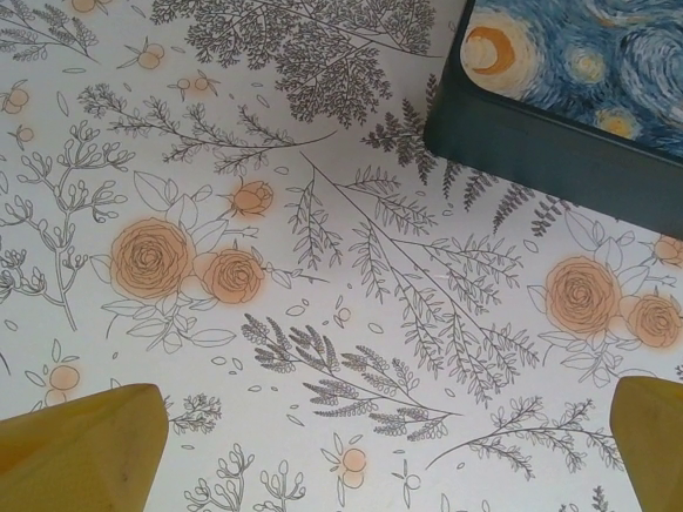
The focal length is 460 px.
**Is the box at (610,46) higher or lower than the gripper's aim point in the wrist camera, and by what distance?
A: 6 cm up B: 6 cm down**
A: 6 cm up

**Left of the end effector or right of it, where's the box at (610,46)?
A: right B: left**
A: right

**Forward gap along the approach axis between gripper tips and the box at (610,46)?
A: 12 cm B: 17 cm**
A: 12 cm

